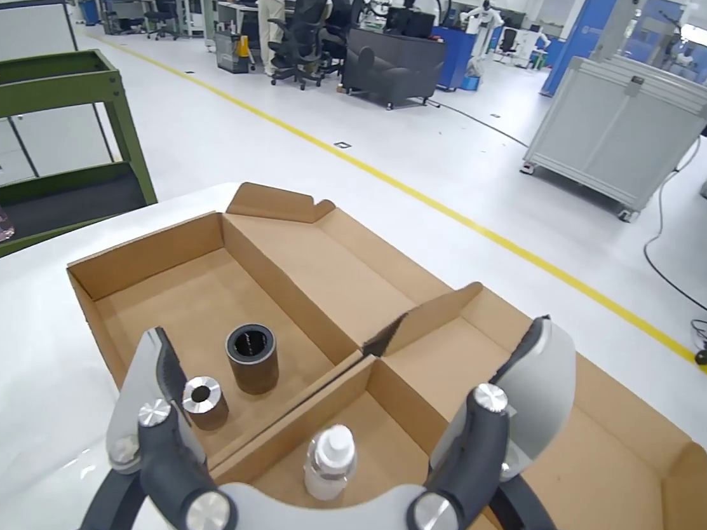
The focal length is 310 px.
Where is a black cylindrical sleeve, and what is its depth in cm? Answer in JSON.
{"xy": [250, 362], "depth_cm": 30.4}
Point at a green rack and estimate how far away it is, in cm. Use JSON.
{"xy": [35, 93], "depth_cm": 52.2}
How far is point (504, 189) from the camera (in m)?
2.214
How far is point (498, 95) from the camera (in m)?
4.647
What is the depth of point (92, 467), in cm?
29.1
